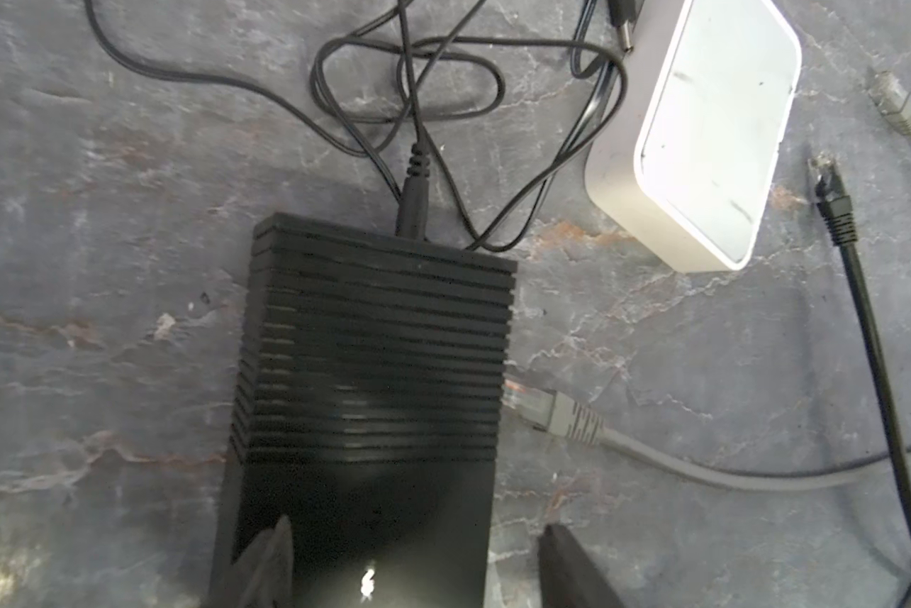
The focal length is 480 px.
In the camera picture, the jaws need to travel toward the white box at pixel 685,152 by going up.
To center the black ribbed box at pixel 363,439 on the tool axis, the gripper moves 0.8 cm left and 0.8 cm up.
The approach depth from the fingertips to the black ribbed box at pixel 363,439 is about 2.3 cm.
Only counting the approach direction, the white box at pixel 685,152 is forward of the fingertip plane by 10.6 cm.
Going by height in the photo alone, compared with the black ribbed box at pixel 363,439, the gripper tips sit lower.
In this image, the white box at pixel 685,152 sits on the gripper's right.
